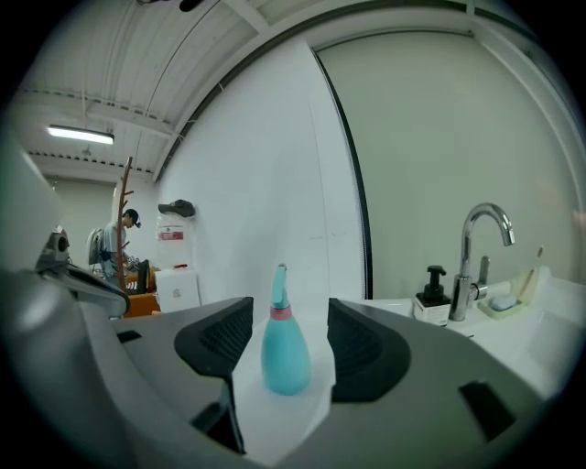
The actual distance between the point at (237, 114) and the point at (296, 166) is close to 74.5 centimeters.
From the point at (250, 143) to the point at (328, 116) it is 41.7 centimeters.
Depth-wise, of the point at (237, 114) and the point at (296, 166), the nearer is the point at (296, 166).
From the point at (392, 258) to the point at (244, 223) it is 63.4 centimeters.
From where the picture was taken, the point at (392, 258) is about 43.9 centimeters away.
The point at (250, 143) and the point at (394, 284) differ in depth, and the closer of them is the point at (394, 284).
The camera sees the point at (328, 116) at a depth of 42.2 centimeters.
